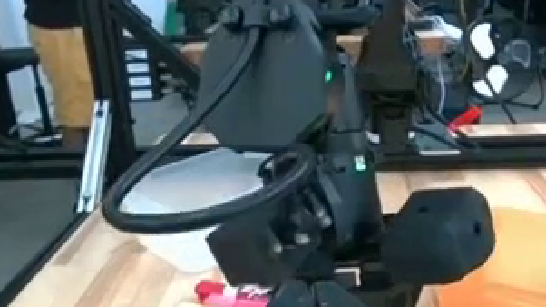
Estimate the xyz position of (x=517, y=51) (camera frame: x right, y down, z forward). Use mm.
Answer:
(1524, -625, 3758)

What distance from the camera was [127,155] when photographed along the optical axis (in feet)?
2.60

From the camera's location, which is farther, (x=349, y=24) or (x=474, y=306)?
(x=474, y=306)

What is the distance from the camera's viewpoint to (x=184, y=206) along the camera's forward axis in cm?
63.7

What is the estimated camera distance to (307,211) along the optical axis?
30.3 cm

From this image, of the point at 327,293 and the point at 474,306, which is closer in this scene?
the point at 327,293

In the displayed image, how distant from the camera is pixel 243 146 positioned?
0.27m

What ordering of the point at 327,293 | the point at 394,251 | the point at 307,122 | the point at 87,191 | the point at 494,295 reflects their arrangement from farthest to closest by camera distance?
the point at 87,191 > the point at 494,295 > the point at 394,251 > the point at 307,122 > the point at 327,293

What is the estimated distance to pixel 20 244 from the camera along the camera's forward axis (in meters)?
2.58

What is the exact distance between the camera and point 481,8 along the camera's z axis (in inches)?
155.65

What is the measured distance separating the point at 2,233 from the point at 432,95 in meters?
2.47

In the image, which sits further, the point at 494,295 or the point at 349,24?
the point at 494,295

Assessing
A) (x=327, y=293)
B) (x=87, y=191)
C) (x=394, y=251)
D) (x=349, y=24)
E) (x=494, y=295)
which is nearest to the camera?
(x=327, y=293)

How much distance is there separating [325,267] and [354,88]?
0.10 m

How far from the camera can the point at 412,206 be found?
12.08 inches

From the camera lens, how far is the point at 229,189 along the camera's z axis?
0.68 meters

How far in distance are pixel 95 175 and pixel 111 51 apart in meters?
0.15

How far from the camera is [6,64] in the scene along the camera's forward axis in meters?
3.44

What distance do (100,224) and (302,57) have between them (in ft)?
1.51

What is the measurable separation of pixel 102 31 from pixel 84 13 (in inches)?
1.14

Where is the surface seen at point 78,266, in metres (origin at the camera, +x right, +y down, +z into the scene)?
(-0.191, 0.111, 0.570)

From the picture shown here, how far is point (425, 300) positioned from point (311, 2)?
0.27m

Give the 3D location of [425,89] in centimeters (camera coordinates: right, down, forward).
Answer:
(18.6, -7.6, 73.2)
